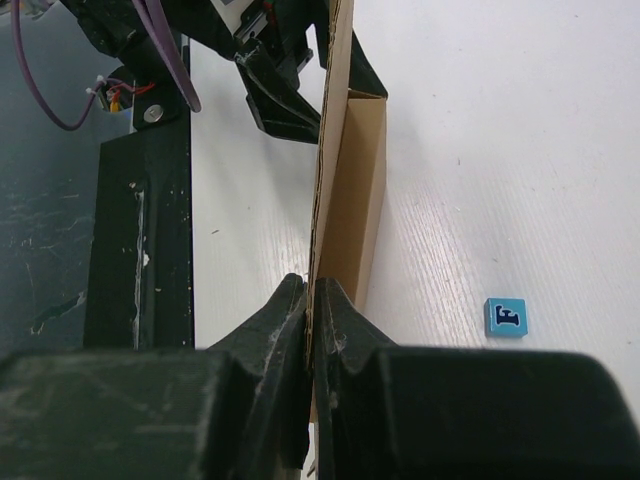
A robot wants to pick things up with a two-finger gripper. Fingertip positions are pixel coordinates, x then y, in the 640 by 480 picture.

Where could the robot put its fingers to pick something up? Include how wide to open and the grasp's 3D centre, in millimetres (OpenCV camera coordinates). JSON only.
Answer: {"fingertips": [[472, 318], [537, 319]], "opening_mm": 51, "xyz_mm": [158, 70, 331]}

